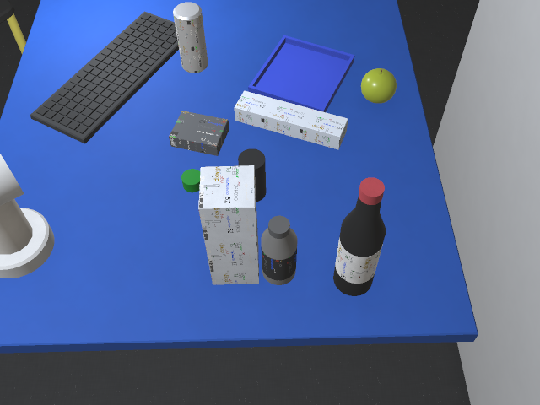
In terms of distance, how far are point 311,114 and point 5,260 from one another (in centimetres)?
56.2

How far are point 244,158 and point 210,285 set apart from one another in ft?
0.678

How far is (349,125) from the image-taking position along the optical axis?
1098mm

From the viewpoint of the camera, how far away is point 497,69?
1353mm

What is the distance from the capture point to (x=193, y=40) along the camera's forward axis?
3.669ft

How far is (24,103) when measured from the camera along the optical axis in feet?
3.744

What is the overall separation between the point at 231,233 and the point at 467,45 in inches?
41.46

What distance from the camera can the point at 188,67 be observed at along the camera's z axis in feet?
3.846

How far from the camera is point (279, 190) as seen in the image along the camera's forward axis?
1011mm

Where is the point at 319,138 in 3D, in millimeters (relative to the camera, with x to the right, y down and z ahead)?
(88, -114, 1058)

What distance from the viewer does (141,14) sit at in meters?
1.277

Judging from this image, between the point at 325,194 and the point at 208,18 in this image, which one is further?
the point at 208,18

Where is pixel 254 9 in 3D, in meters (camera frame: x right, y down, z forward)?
(-0.034, -0.426, 1.306)

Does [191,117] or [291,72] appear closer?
[191,117]

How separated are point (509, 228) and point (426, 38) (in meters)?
1.401

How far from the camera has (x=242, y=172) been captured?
0.775 meters

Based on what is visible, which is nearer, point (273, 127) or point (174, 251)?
point (174, 251)
